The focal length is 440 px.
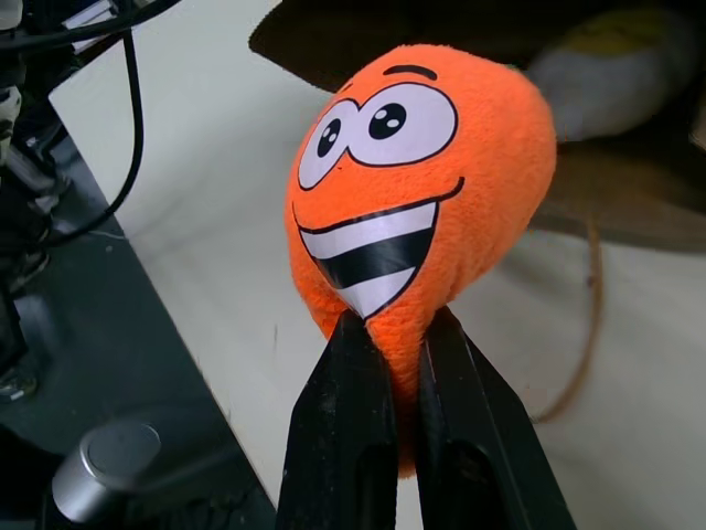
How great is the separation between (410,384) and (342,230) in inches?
1.20

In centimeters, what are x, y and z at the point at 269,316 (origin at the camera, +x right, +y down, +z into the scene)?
(-4.2, 2.8, 23.6)

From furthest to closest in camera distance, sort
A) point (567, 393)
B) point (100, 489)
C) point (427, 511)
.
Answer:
point (100, 489) > point (567, 393) > point (427, 511)

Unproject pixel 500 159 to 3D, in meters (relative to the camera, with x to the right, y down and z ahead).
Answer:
(0.028, -0.019, 0.080)

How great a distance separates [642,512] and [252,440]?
0.153 m

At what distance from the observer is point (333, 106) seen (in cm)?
10.3

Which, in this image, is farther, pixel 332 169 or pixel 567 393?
pixel 567 393

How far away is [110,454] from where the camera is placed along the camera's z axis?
1.133 ft

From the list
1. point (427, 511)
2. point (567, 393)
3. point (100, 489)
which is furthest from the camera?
point (100, 489)

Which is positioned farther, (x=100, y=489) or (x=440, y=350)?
(x=100, y=489)

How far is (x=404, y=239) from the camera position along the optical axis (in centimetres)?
7.6

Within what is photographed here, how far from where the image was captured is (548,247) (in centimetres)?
19.3

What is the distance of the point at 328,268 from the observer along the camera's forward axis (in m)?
0.086

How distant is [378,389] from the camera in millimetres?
66

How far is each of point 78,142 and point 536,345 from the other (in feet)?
1.471

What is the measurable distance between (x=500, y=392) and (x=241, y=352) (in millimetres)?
185

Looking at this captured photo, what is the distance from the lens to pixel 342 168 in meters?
0.088

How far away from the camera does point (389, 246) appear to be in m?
0.076

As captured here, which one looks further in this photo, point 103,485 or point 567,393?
point 103,485

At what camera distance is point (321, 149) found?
0.321 ft

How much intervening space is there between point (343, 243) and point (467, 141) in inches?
1.15

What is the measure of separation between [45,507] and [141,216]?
236mm

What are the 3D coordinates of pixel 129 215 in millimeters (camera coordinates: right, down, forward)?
(-166, -37, 330)
